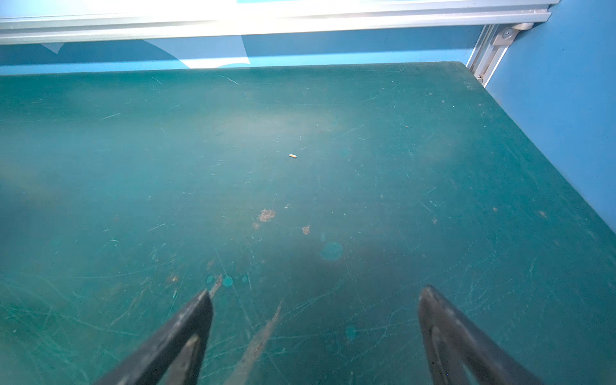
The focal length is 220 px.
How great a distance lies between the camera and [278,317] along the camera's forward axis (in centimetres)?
15.4

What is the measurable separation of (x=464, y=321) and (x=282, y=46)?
1.306 ft

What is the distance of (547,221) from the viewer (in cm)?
18.7

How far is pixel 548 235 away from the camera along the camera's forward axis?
18.0 centimetres

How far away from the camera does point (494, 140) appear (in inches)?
9.75

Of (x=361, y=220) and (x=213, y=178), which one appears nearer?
(x=361, y=220)

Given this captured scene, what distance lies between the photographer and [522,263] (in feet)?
0.55

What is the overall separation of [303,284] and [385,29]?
1.200ft

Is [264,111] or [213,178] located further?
[264,111]

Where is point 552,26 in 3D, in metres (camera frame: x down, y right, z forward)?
(-0.175, 0.304, 0.269)

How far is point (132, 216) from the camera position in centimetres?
21.0

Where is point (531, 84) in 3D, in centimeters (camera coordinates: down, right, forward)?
(-11.6, 30.1, 29.2)

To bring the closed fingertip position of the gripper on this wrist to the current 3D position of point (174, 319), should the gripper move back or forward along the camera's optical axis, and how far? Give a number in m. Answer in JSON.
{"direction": "back", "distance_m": 0.021}

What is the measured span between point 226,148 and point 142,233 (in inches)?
4.60

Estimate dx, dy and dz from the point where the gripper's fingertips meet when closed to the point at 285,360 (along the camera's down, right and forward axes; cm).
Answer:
(6.1, -1.5, 4.5)

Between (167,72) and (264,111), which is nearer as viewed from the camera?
(264,111)

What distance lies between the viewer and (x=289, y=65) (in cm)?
38.5

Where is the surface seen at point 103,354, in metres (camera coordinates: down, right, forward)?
(0.112, -0.138, 0.145)

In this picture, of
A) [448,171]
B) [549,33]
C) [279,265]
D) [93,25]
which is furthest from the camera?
[93,25]

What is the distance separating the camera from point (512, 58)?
0.32 m

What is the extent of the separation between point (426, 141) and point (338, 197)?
128 millimetres

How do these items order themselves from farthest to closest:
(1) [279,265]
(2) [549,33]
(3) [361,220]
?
(2) [549,33], (3) [361,220], (1) [279,265]

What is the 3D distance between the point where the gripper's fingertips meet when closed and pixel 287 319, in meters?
0.07

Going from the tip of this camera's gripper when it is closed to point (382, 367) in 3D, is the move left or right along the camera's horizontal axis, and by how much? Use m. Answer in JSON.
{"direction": "right", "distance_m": 0.047}

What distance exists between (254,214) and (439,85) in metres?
0.32

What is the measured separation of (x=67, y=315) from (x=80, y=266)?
1.43 inches

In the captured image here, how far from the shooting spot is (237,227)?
0.20 meters
